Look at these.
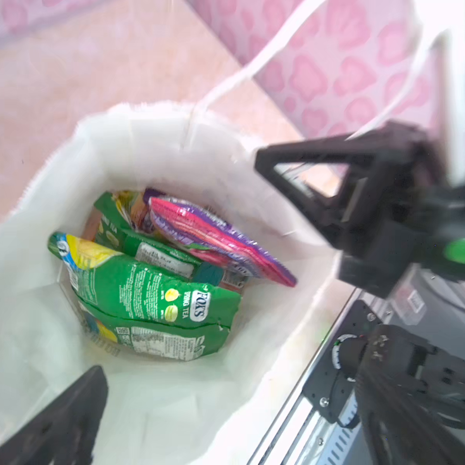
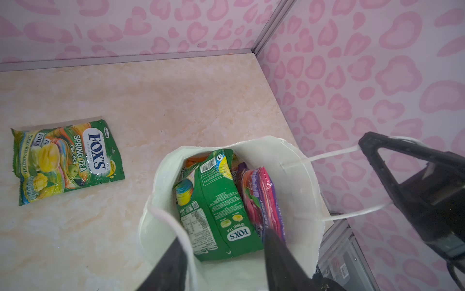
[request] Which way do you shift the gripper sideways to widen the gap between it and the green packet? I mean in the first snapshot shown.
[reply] right
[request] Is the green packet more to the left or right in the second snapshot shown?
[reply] left
